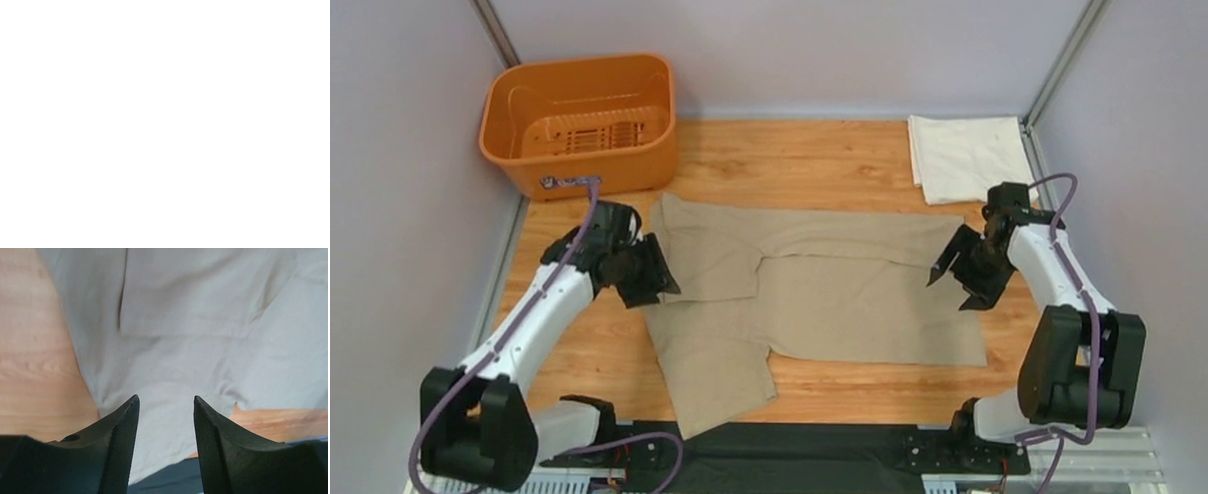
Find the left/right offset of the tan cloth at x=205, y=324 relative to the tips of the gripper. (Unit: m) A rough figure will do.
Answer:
0.04 to the right
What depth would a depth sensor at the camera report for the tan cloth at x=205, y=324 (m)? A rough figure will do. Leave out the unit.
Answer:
0.23
